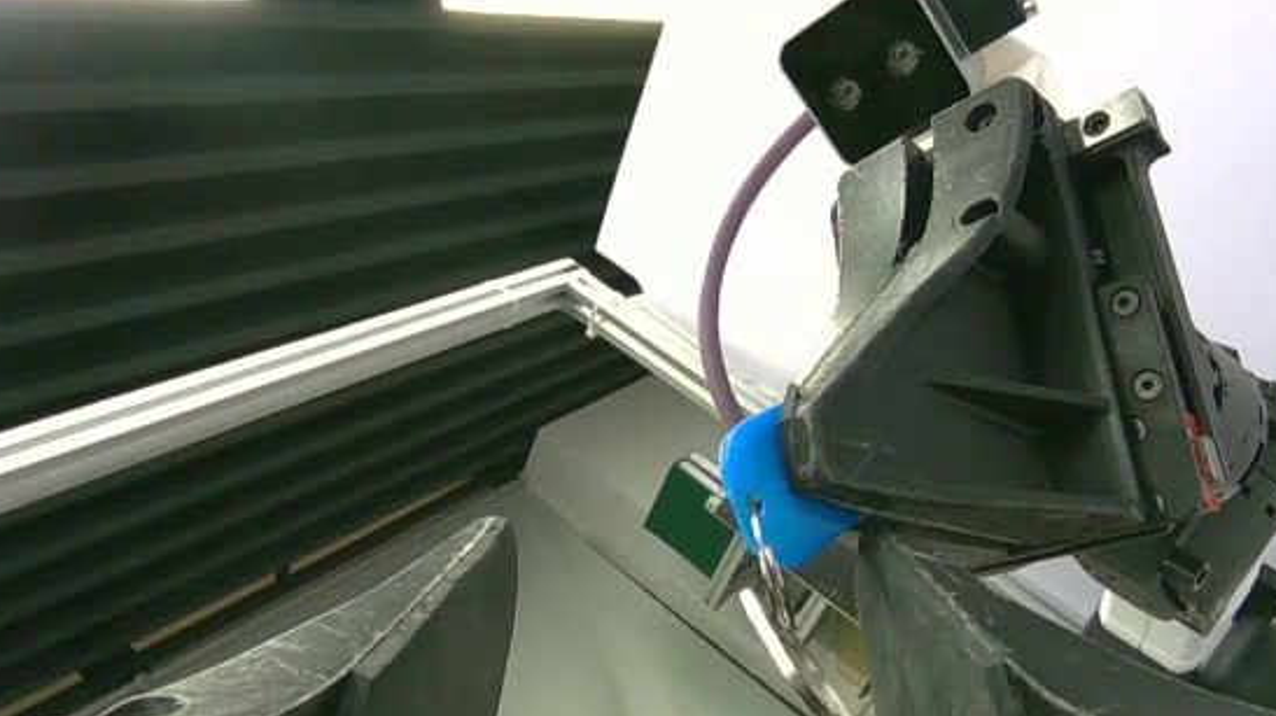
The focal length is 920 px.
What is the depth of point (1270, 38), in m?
0.537
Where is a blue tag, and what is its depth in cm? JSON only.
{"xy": [798, 528], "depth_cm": 13.3}
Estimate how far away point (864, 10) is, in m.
0.236
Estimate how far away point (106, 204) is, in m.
1.978
